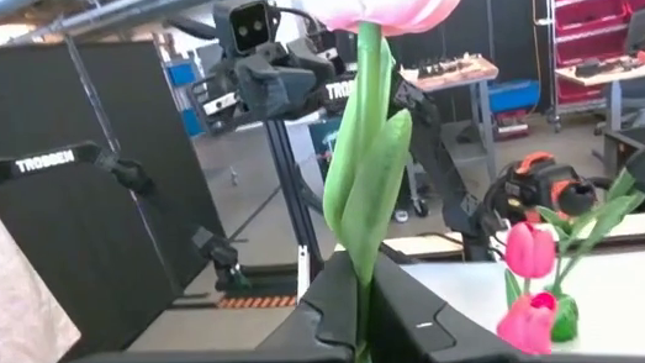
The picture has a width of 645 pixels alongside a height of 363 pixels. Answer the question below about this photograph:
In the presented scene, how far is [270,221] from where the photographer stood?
11.960 ft

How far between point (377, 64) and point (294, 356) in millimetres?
73

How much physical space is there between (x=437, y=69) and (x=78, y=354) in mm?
2934

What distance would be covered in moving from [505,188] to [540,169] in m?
0.209

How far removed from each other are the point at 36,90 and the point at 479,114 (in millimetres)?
2803

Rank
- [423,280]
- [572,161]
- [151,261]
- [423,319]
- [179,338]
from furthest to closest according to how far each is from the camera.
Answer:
1. [572,161]
2. [151,261]
3. [179,338]
4. [423,280]
5. [423,319]

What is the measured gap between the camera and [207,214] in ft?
11.046

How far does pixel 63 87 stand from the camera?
2240 mm

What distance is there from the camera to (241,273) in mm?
1004

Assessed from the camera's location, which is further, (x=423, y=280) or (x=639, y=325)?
(x=423, y=280)

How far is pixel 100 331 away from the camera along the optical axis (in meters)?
2.173

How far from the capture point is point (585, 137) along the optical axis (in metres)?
3.584

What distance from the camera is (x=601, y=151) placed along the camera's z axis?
10.602 feet

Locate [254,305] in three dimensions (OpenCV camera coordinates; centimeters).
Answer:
(-41.5, 75.9, 240.5)

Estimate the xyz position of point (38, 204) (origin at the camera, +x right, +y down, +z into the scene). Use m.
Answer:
(-1.419, 0.115, 1.981)

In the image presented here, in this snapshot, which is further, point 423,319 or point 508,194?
point 508,194

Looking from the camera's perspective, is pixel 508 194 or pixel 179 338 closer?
pixel 508 194

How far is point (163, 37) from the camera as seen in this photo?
4387 mm

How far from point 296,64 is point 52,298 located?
7.041 ft

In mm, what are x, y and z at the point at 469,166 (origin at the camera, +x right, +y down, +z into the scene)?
(1215, -125, 3288)

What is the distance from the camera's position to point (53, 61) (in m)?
2.211

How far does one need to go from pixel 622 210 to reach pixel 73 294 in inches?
93.69

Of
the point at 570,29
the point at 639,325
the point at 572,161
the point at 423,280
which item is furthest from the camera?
the point at 570,29
